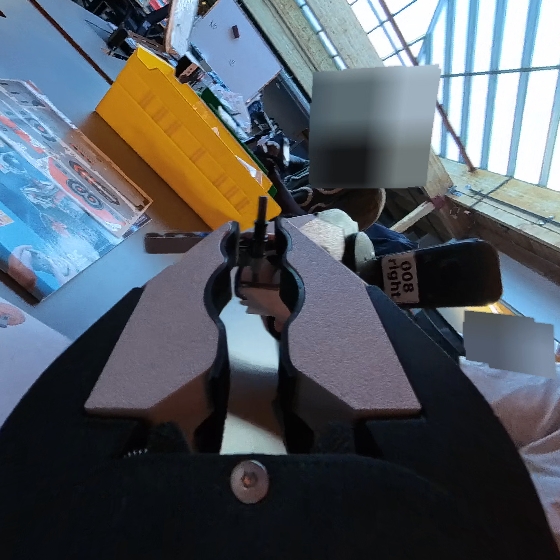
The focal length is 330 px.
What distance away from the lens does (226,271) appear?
0.10 m

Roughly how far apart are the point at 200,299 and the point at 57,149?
0.921ft

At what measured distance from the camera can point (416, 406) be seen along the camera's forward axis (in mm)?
69

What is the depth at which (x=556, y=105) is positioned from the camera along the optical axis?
502.5 cm

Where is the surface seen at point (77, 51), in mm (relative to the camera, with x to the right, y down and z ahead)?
(-341, -383, 494)

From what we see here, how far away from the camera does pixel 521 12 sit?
480.7cm

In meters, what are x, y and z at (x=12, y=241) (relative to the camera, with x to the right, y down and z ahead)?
(-0.151, -0.022, 0.173)

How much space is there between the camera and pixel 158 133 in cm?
41.9

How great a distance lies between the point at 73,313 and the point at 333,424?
0.593ft

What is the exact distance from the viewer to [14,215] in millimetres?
187

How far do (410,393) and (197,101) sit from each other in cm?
62.8

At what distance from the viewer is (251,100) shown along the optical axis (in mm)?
3508

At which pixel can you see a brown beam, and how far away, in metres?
[164,242], 0.134 metres

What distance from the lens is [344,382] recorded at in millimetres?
72

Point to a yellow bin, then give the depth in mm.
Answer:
[181,136], 422 mm

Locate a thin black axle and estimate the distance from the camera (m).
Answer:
(262, 210), 0.139 m
